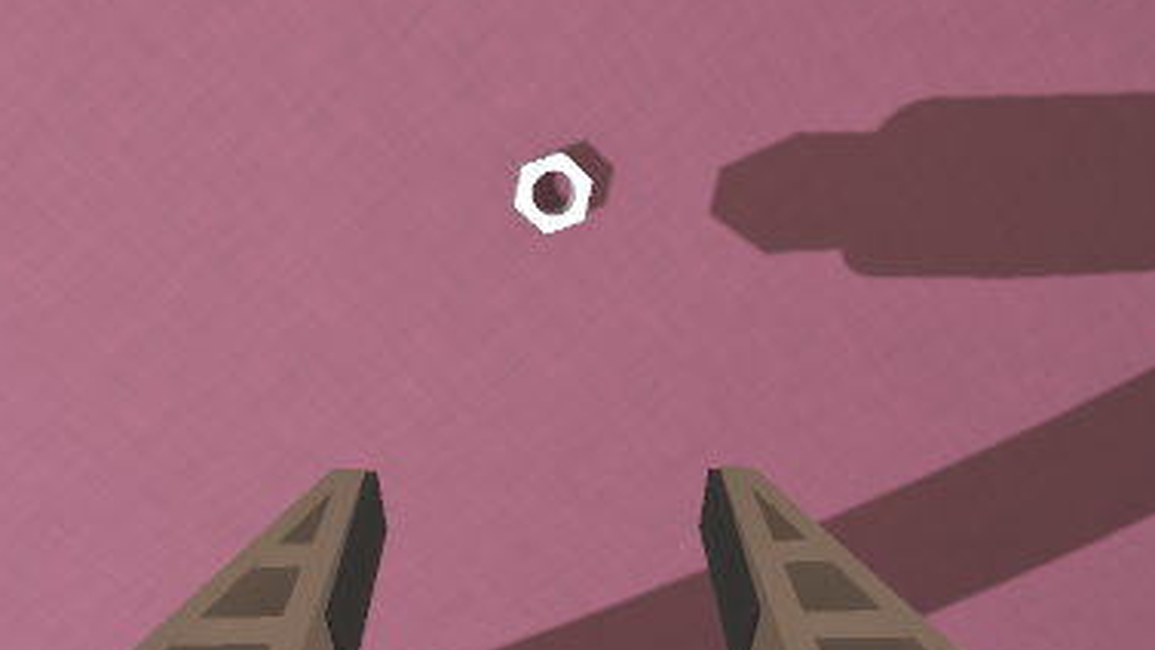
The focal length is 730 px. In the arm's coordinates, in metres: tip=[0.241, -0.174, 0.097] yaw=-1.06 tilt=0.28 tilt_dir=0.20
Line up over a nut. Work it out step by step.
Nut: at (574, 197)
Going straight down, the gripper lands at: (507, 298)
Error right in the image ≈ 0.018 m
Error up in the image ≈ 0.030 m
Image right, in the arm's axes = (cos(yaw), sin(yaw)) = (cos(-1.06), sin(-1.06)) = (0.489, -0.872)
Image up, in the arm's axes = (-sin(yaw), cos(yaw)) = (0.872, 0.489)
Move = error right × image right + error up × image up = 0.018 × (0.489, -0.872) + 0.030 × (0.872, 0.489) = (0.035, -0.001) m
New position = tip + move = (0.241, -0.174) + (0.035, -0.001) = (0.276, -0.175) m
Distance to move = √(0.035² + (-0.001)²) = 0.035 m
Lined up already (within 0.02 m)? 0.035 ≥ 0.02, so no
